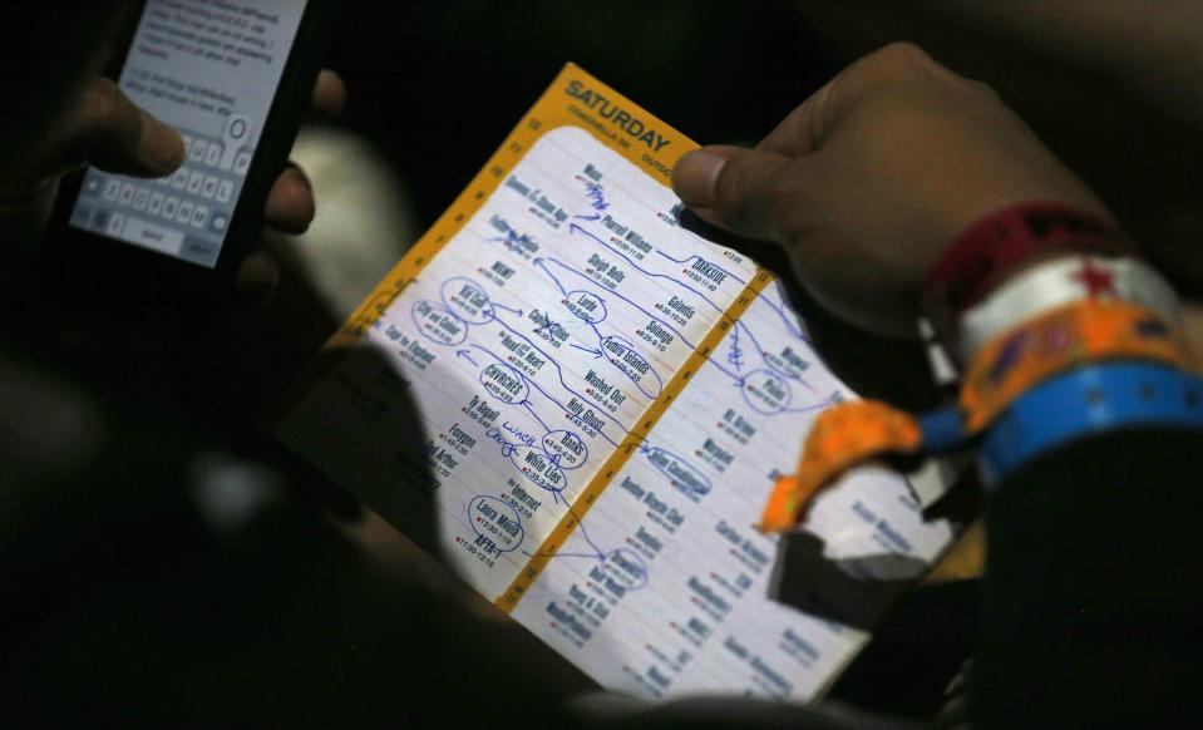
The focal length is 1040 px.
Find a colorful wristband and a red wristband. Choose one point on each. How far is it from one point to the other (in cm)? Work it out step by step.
Colorful wristband: at (979, 394), depth ~ 27.5 cm
Red wristband: at (1014, 247), depth ~ 27.6 cm
Difference in the image plane ~ 4.0 cm
Depth difference = 27.6 - 27.5 = 0.1 cm
Total distance = sqrt(difference in the image plane**2 + depth difference**2) = sqrt(4.0**2 + 0.1**2) = 4.0 cm
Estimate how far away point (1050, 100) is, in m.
0.357
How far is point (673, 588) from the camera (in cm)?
35.5
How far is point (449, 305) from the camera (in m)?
0.381
